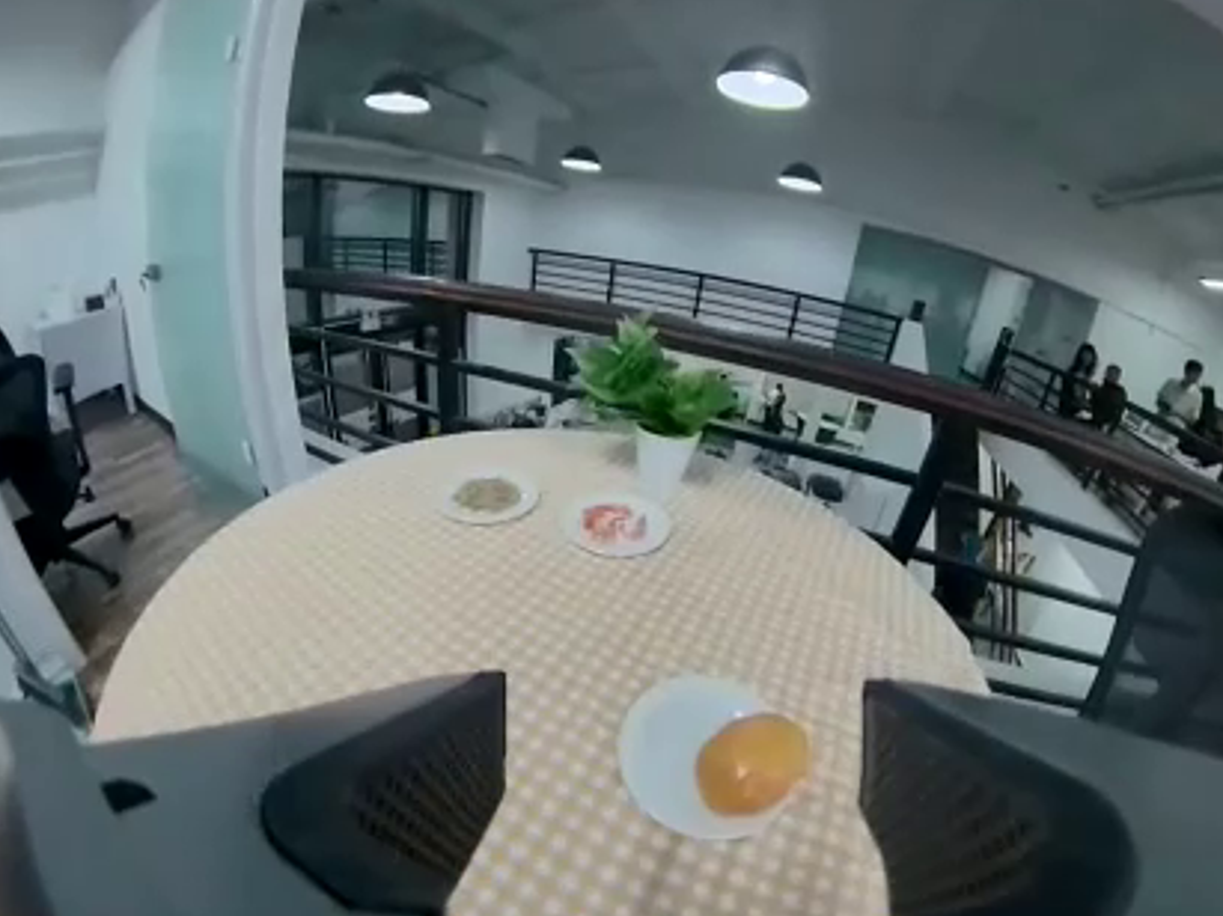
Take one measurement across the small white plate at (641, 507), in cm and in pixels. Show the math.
True size ≈ 15.1 cm
Edges: (563, 526), (671, 526)
Size in pixels = 671 - 563 = 108 px
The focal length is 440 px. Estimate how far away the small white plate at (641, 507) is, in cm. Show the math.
Distance from the camera = focal length · true size / size in pixels = 440 · 15.1 / 108 = 61.5 cm
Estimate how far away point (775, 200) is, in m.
5.647
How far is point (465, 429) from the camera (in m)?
1.307
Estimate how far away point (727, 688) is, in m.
0.399
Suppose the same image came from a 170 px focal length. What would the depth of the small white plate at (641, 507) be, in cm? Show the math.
Distance from the camera = focal length · true size / size in pixels = 170 · 15.1 / 108 = 23.8 cm
